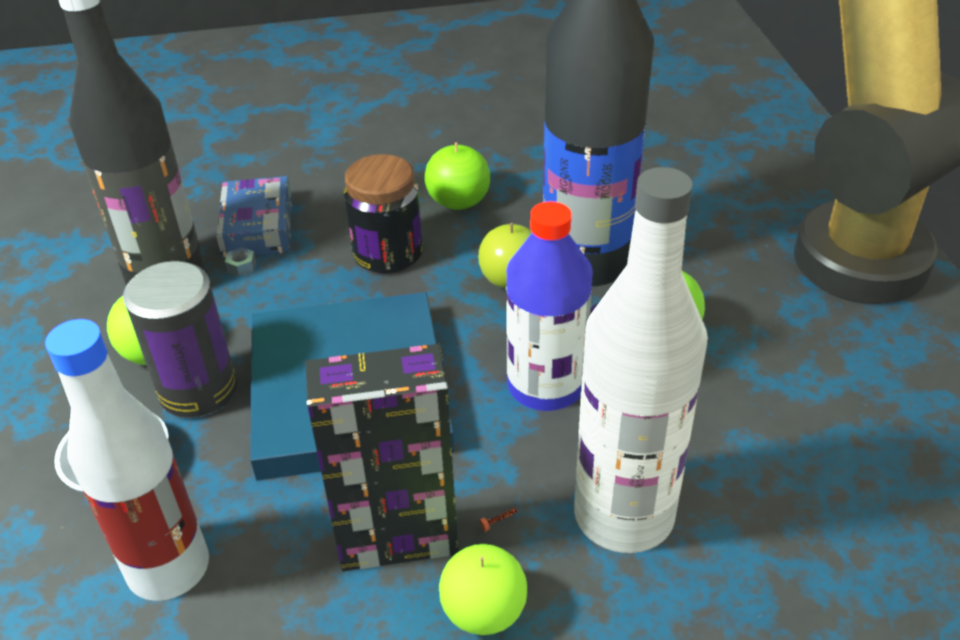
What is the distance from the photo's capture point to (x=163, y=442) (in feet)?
2.097

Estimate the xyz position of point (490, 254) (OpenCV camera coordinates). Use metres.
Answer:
(0.010, -0.060, 0.915)

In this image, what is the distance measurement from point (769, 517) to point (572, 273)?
236mm

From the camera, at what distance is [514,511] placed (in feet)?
2.469

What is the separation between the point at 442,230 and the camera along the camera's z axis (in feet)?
3.338

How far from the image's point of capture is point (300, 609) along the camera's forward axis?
70.3 centimetres

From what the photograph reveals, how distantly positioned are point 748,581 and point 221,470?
41.1 centimetres

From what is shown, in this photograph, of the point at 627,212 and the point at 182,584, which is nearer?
the point at 182,584

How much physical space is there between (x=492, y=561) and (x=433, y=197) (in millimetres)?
464

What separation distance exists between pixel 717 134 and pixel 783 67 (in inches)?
7.25

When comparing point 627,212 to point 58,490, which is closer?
point 58,490

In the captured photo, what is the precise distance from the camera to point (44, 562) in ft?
2.416

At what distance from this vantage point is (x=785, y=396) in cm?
83.9

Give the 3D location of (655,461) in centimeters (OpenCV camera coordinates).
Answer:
(11.6, 9.4, 66.0)

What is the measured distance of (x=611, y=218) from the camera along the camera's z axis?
89.6 centimetres

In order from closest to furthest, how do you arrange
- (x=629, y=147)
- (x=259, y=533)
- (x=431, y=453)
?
(x=431, y=453)
(x=259, y=533)
(x=629, y=147)

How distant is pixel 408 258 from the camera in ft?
3.150
